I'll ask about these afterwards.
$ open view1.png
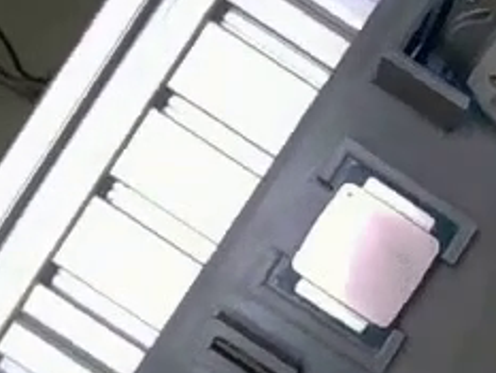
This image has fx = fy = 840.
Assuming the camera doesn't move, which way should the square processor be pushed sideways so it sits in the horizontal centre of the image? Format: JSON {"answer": "left"}
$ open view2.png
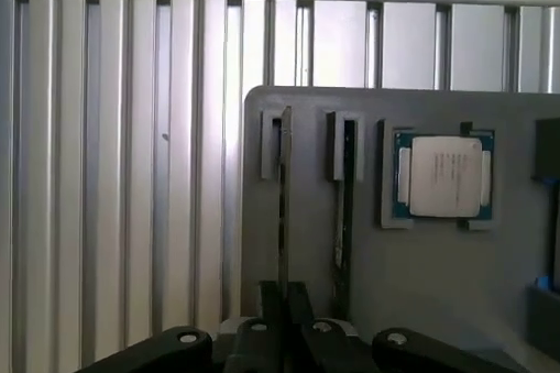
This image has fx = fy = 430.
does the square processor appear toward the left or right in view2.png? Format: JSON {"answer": "right"}
